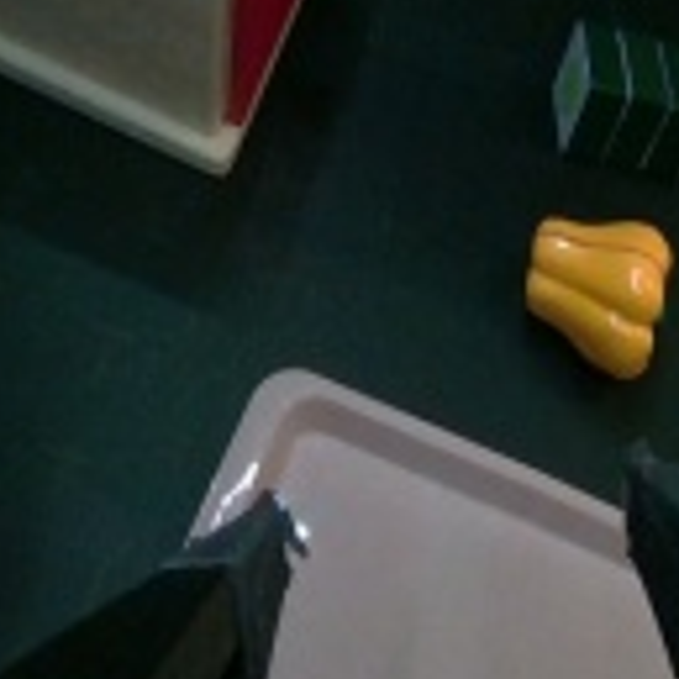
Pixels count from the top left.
Query: What's the depth to the surface at 165,223?
Result: 33.4 centimetres
Query: What's the depth to the surface at 34,497?
Result: 28.0 centimetres
Query: What's the depth to the surface at 476,639?
Result: 28.0 centimetres
